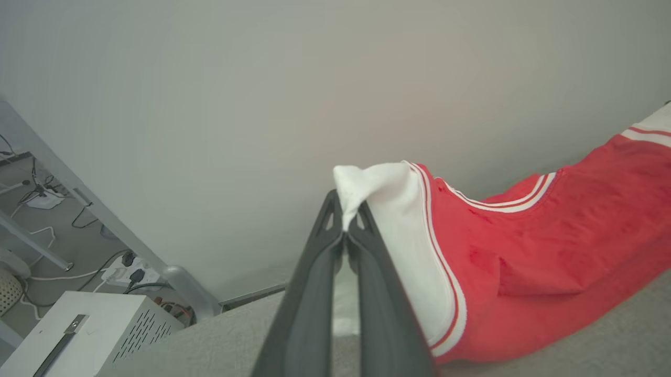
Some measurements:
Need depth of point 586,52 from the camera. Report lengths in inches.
around 14.4 in

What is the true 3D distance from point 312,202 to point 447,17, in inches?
around 12.4 in

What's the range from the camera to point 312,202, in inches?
around 16.8 in

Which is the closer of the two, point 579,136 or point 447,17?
point 447,17

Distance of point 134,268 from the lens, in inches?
around 27.4 in

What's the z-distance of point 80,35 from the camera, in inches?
around 9.2 in

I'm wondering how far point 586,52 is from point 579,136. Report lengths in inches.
around 7.0 in

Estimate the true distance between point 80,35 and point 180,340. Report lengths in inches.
around 12.5 in

